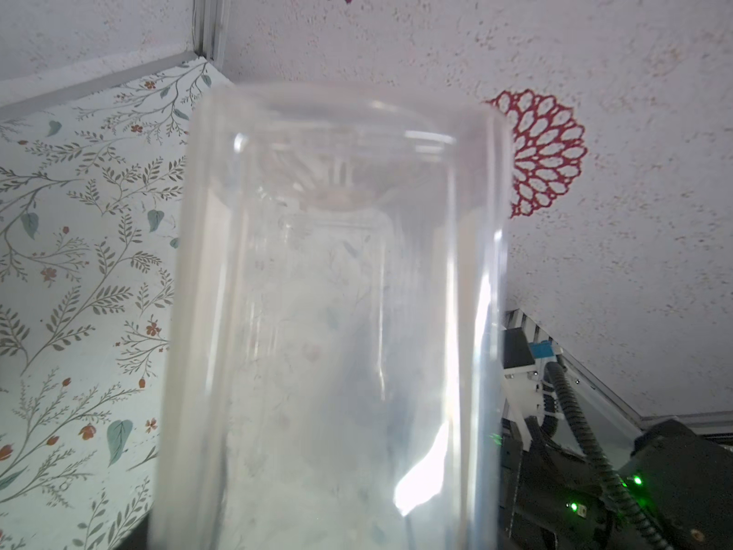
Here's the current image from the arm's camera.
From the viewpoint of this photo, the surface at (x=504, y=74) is 41.4 cm away.
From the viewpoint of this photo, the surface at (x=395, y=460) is 9.0 cm away.
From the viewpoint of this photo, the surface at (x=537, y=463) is 26.4 cm away.
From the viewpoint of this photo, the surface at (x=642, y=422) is 63.8 cm away.
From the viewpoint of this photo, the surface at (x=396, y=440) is 11.9 cm away.
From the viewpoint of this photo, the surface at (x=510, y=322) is 60.6 cm away.
